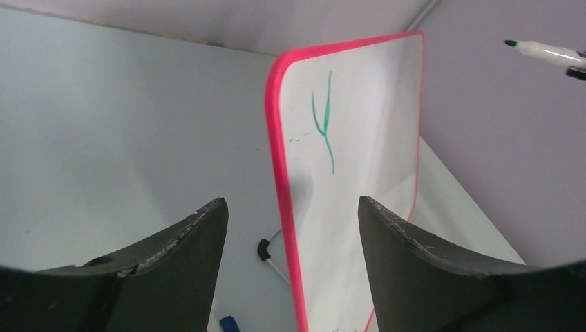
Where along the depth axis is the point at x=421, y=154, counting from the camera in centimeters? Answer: 78 centimetres
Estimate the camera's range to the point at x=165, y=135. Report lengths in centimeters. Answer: 38 centimetres
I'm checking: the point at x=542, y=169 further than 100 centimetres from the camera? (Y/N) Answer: N
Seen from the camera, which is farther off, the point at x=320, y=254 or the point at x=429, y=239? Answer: the point at x=320, y=254
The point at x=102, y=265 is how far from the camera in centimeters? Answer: 7 centimetres
